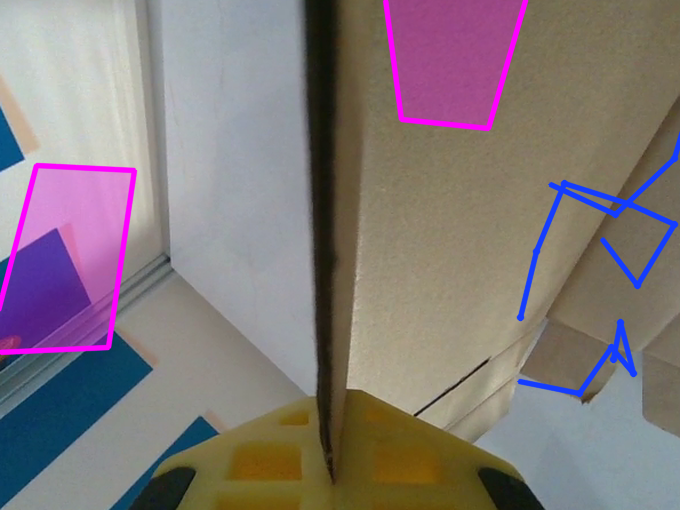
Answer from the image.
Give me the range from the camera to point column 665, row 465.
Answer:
The distance from the camera to point column 665, row 465 comes out to 31.9 cm.
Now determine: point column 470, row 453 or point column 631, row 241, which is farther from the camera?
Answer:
Of the two, point column 470, row 453 and point column 631, row 241, the farther is point column 631, row 241.
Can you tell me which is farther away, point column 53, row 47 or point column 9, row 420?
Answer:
Of point column 53, row 47 and point column 9, row 420, the camera is farther from point column 9, row 420.
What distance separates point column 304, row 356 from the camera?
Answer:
Point column 304, row 356 appears at a camera distance of 62.3 cm.
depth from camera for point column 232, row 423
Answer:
Point column 232, row 423 sits 72.6 cm from the camera.
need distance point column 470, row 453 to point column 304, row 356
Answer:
Taking depth into account, point column 470, row 453 and point column 304, row 356 are 57.1 cm apart.
